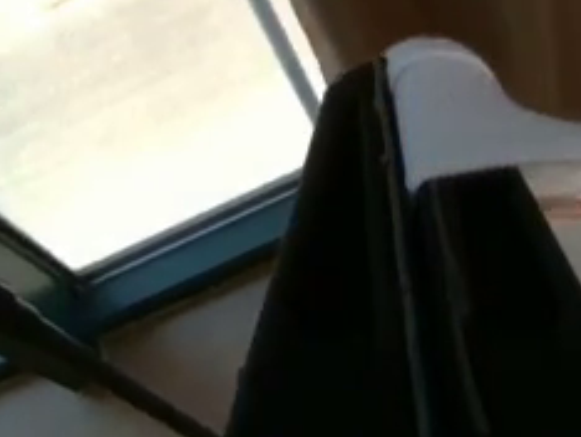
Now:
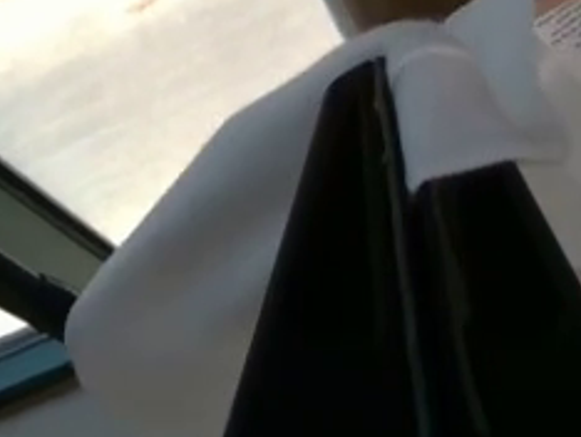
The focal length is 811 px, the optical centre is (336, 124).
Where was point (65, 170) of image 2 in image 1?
out of view
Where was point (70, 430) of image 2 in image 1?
out of view
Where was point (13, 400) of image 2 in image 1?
out of view
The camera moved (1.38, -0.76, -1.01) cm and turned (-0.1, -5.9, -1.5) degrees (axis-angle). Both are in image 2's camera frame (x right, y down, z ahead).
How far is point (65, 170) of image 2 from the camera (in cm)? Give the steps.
Same point in image 1: out of view, so can't triangulate
Depth: about 128.5 cm
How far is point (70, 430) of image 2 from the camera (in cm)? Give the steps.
Same point in image 1: out of view, so can't triangulate
Depth: about 153.0 cm
